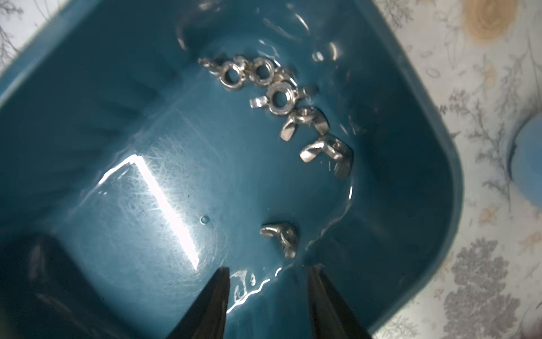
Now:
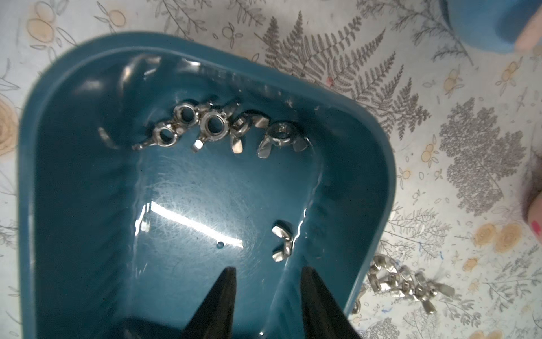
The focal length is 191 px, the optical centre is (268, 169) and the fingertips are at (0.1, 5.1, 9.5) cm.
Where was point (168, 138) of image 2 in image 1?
[231, 80]
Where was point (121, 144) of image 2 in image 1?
[191, 50]
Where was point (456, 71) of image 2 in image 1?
[495, 207]
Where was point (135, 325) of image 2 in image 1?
[51, 249]
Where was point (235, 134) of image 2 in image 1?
[295, 119]
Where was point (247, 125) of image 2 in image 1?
[311, 118]
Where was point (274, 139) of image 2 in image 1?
[330, 148]
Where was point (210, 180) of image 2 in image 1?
[239, 147]
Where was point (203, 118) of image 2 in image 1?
[274, 85]
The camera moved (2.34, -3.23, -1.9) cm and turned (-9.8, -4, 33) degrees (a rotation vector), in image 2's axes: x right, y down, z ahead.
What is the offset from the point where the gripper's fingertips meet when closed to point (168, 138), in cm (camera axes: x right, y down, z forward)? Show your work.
Match in image 1: (231, 80)
Lens distortion: small
With the camera's turn undone = (231, 80) rotated by (9.8, 4, -33) degrees = (187, 75)
Disparity in y = 75 − 138 = -63 px
Pixels from centre = 75 − 169 = -94 px
Depth = (focal length × move down − pixels from centre × move ahead) / disparity = (191 × (-3.23) − (-94) × (-1.9)) / (-63) = (-616.93 − 178.6) / (-63) = -795.53 / (-63) = 12.6 cm
Right of the camera = (x − centre x) × depth / focal length = (168 − 268) × 12.6 / 191 = -6.6 cm
Down from the camera = (y − centre y) × depth / focal length = (138 − 169) × 12.6 / 191 = -2.0 cm
Offset = (right, down, depth) − fingertips = (-6.6, -2.0, 12.6) − (0.1, 5.1, 9.5) = (-6.7, -7.1, 3.1) cm
Is that point where the fingertips would close? no
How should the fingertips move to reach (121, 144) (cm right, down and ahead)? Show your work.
Match in image 1: (191, 50)
Lens distortion: small
With the camera's turn undone = (191, 50) rotated by (9.8, 4, -33) degrees = (134, 72)
Disparity in y = 72 − 144 = -72 px
Pixels from centre = 72 − 169 = -97 px
Depth = (focal length × move down − pixels from centre × move ahead) / disparity = (191 × (-3.23) − (-97) × (-1.9)) / (-72) = (-616.93 − 184.3) / (-72) = -801.23 / (-72) = 11.1 cm
Right of the camera = (x − centre x) × depth / focal length = (121 − 268) × 11.1 / 191 = -8.5 cm
Down from the camera = (y − centre y) × depth / focal length = (144 − 169) × 11.1 / 191 = -1.5 cm
Offset = (right, down, depth) − fingertips = (-8.5, -1.5, 11.1) − (0.1, 5.1, 9.5) = (-8.6, -6.6, 1.6) cm
Is that point where the fingertips would close? no
